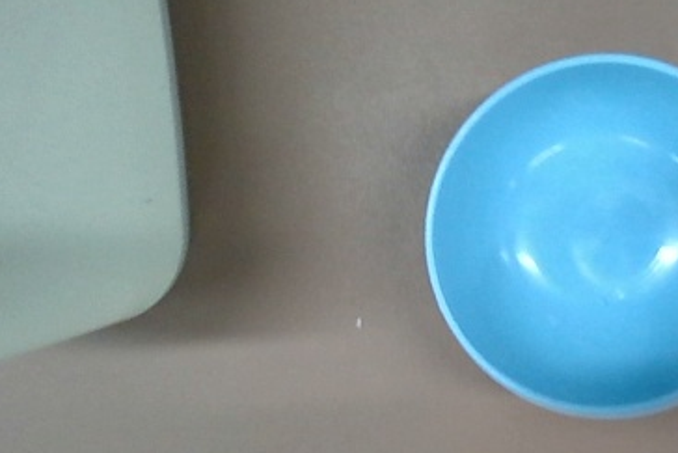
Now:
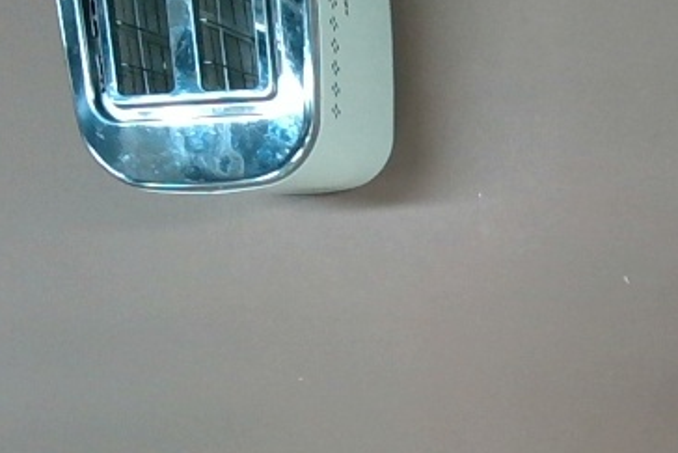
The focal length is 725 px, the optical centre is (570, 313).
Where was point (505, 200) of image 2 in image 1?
[405, 330]
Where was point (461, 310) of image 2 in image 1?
out of view
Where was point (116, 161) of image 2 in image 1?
out of view
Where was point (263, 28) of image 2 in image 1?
out of view
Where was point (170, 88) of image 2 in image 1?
out of view
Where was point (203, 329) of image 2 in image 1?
out of view
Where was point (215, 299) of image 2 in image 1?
out of view
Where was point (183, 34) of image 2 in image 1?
out of view
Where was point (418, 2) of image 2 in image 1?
out of view
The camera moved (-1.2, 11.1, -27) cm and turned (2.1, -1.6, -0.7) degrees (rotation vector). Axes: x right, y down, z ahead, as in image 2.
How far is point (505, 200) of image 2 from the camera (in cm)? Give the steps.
Same point in image 1: (405, 330)
Lens distortion: small
With the camera's turn undone = (405, 330) rotated by (-2.1, 1.6, 0.7) degrees = (426, 355)
Parallax in y = 355 − 200 = 155 px
Pixels from centre = 355 − 313 = 42 px
Depth = (focal length × move down − pixels from centre × move ahead) / parallax = (725 × 11.1 − 42 × (-27)) / 155 = (8047.5 − (-1134)) / 155 = 9181.5 / 155 = 59.2 cm
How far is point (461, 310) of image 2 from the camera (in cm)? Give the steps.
Same point in image 1: out of view, so can't triangulate
Depth ≈ 61.0 cm
